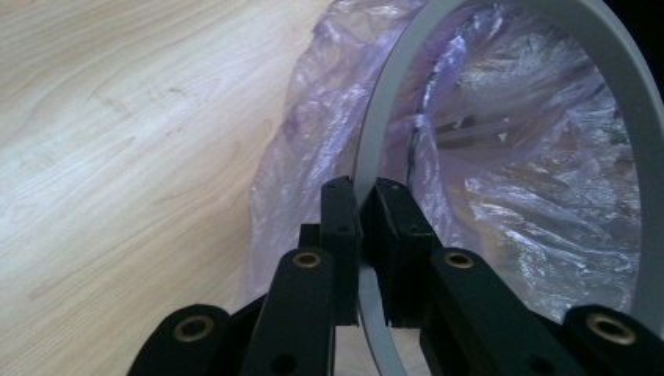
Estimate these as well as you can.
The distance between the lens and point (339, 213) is 8.7cm.
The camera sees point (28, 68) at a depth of 27.9cm.
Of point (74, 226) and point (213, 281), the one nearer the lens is point (74, 226).
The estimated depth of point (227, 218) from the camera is 34.2cm.
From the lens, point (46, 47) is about 28.5cm away.
